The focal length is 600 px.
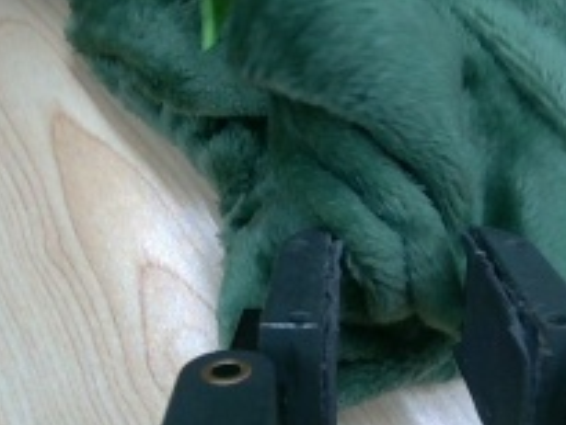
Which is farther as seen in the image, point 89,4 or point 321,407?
point 89,4

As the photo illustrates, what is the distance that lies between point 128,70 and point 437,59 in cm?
9.1

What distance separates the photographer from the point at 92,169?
6.92 inches

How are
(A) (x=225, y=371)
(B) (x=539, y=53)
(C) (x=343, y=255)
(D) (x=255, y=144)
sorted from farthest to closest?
(D) (x=255, y=144), (B) (x=539, y=53), (C) (x=343, y=255), (A) (x=225, y=371)

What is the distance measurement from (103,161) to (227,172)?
0.141ft

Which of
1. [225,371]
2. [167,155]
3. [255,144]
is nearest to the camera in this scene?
[225,371]

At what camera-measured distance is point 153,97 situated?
0.525ft

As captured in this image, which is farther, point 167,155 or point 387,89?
point 167,155

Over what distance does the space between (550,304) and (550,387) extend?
0.010 m

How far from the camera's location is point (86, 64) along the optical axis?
0.185 m

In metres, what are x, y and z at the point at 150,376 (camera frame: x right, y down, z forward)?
(-0.032, 0.040, 0.149)

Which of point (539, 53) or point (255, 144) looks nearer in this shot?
point (539, 53)

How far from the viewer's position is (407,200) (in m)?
0.096

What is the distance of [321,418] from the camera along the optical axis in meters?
0.075

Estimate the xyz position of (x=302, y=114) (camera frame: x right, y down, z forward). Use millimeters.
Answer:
(4, -18, 110)

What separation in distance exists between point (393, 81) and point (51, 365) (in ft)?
0.350

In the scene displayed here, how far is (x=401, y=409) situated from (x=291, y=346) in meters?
0.081

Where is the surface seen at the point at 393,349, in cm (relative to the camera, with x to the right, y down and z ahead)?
(2.0, 2.4, 10.5)

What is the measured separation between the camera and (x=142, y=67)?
0.507ft

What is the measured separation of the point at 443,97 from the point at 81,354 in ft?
0.352

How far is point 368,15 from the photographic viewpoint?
11.5 centimetres

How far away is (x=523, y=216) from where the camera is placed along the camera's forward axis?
0.102 metres

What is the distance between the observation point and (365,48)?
115mm
